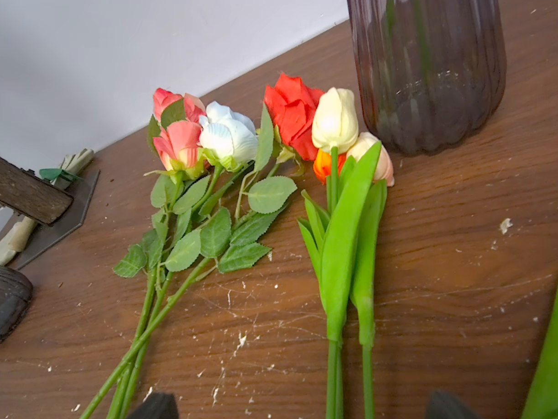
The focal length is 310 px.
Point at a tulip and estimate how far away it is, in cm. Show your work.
Position in the image: (336, 124)
Endpoints: (335, 88), (335, 146)
Apparent size = 146 - 88 = 58 px
Actual size ≈ 4.2 cm
Distance from the camera = focal length × actual size / apparent size = 310 × 4.2 / 58 = 22.4 cm
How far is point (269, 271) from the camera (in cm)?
25.9
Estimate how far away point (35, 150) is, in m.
0.704
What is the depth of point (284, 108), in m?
0.285
